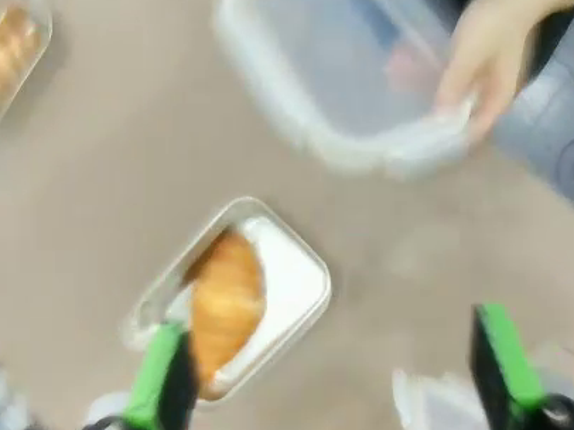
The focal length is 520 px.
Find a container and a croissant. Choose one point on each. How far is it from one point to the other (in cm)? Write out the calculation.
Container: at (297, 276), depth ≈ 50.6 cm
Croissant: at (228, 290), depth ≈ 47.2 cm
Difference in the image plane ≈ 6.3 cm
Depth difference = 50.6 − 47.2 = 3.4 cm
Total distance = √(difference in the image plane² + depth difference²) = √(6.3² + 3.4²) = 7.2 cm
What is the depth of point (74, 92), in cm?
56.3
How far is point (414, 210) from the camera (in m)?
0.500
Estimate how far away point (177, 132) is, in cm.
53.9
